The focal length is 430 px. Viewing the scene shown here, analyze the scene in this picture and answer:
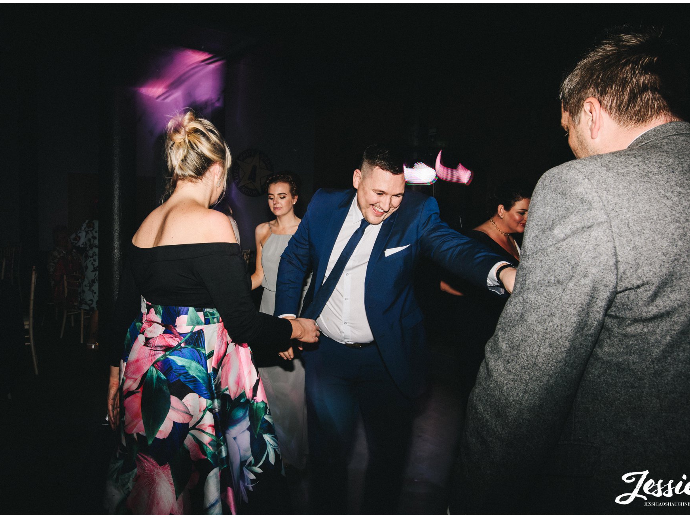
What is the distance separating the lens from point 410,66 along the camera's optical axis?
17.2 feet

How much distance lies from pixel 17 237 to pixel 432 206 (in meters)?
7.72

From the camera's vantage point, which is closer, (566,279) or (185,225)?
(566,279)

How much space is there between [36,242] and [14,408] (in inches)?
184

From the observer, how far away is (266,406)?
5.38ft

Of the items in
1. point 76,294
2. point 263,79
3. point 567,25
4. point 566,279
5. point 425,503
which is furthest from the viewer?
point 263,79

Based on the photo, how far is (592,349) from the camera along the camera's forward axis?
2.79ft

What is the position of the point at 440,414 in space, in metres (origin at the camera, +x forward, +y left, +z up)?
(3.47, -0.77, -1.24)

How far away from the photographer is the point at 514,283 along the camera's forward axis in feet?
2.83

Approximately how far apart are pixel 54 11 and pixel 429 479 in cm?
573

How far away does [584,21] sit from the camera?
4047 millimetres

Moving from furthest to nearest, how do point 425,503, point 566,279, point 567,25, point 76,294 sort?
point 76,294 → point 567,25 → point 425,503 → point 566,279

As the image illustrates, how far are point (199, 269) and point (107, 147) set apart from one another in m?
3.06

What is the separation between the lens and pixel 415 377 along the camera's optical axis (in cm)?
196

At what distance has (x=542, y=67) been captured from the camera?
5.20 metres

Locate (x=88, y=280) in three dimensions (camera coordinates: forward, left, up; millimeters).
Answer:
(4693, 2805, -231)

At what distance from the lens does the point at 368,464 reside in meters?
2.66

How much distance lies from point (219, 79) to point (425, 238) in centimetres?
670

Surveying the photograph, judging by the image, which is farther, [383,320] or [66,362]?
[66,362]

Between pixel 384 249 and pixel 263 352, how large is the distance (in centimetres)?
145

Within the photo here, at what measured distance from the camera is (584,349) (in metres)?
0.80

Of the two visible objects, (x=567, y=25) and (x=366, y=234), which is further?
(x=567, y=25)

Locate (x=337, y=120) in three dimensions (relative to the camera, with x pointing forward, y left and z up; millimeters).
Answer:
(8272, 142, 2641)
